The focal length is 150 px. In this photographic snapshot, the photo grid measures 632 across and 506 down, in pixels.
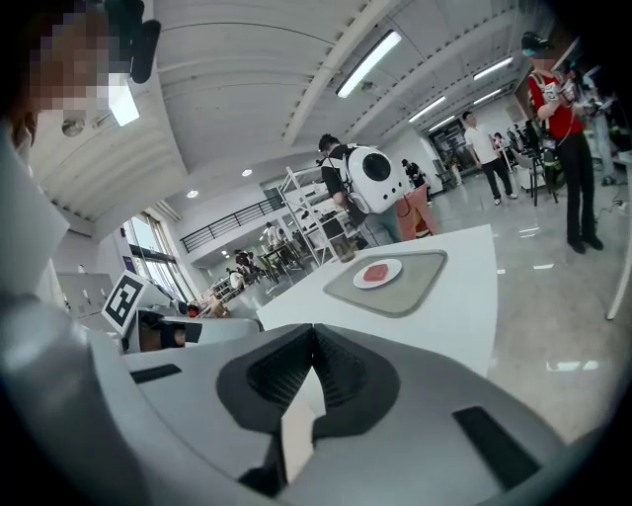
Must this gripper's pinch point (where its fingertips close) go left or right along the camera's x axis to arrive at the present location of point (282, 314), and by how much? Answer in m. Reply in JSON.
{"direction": "left", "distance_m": 0.115}

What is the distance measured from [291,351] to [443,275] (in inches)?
13.85

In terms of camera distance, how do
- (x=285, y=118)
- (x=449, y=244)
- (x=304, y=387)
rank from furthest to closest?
(x=285, y=118) → (x=449, y=244) → (x=304, y=387)

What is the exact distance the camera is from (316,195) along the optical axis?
218.8cm

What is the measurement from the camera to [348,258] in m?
0.717

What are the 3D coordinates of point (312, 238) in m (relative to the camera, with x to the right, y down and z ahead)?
(-0.044, -0.212, 2.623)

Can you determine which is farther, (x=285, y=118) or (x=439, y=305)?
(x=285, y=118)

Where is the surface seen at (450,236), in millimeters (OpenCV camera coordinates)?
(434, -45, 380)

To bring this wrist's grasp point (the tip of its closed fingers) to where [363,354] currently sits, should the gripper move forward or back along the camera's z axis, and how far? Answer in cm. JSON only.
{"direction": "back", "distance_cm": 3.5}

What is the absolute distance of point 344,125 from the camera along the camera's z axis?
296.3 centimetres

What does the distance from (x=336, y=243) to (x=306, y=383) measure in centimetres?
58.1

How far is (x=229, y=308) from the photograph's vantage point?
3.427 m

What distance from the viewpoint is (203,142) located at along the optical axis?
5.269ft

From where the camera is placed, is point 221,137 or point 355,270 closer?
point 355,270

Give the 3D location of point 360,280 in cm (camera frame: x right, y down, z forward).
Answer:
(14.3, 9.2, 44.9)

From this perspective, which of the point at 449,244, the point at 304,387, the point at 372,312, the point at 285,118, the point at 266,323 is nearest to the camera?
the point at 304,387

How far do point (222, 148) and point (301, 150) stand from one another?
5.272 feet

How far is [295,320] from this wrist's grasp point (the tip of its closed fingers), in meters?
0.382

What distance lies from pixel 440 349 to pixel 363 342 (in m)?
0.177

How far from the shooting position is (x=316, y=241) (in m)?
2.573

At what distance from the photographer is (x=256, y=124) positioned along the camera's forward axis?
186.2 centimetres

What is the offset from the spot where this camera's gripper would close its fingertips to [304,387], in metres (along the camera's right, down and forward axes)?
(-0.011, 0.180, 0.094)

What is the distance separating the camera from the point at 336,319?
0.348m

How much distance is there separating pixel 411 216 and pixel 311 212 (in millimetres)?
1300

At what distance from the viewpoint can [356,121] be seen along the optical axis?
295.4 centimetres

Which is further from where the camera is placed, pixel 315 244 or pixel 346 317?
pixel 315 244

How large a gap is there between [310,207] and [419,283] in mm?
1956
